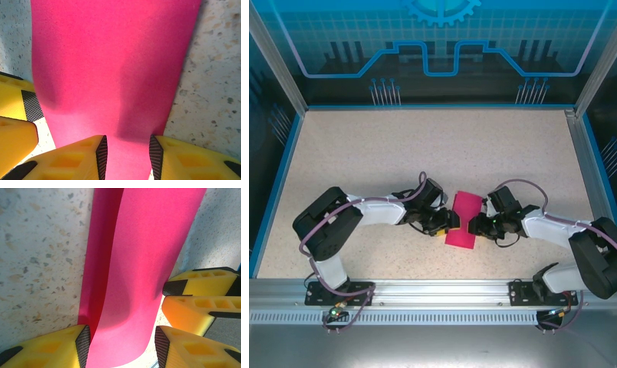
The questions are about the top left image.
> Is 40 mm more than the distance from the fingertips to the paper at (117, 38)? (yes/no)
No
